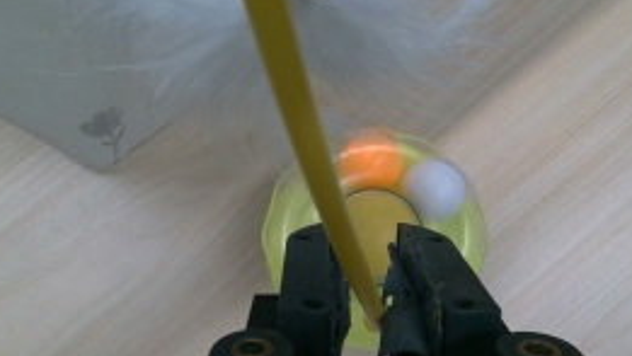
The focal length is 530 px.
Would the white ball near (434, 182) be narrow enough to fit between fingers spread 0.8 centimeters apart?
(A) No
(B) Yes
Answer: A
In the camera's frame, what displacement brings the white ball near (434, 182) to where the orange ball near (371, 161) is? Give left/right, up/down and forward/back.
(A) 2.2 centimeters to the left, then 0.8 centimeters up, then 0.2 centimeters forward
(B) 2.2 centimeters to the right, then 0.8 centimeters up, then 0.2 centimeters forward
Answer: A
